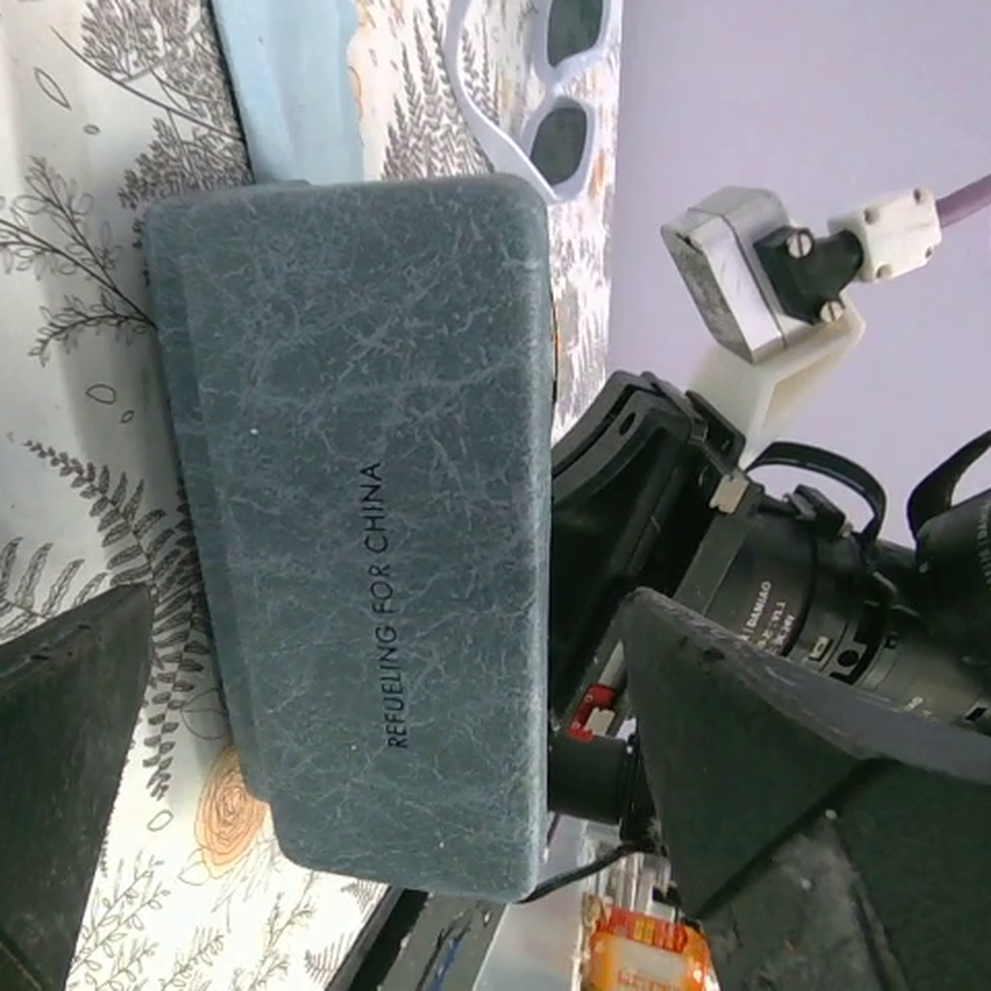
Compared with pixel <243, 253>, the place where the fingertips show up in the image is lower.
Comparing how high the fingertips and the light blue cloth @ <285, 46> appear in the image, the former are lower.
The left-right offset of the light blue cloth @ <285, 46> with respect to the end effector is 0.028 m to the left.
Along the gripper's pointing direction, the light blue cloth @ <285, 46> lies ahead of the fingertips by 0.155 m.
